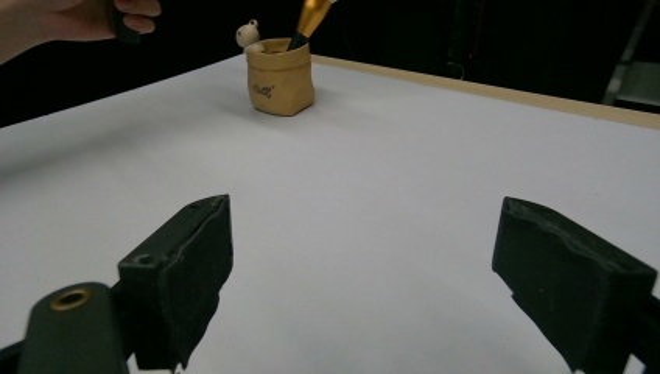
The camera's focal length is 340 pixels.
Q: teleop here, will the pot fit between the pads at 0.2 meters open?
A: yes
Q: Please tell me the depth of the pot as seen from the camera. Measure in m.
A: Looks like 0.394 meters.
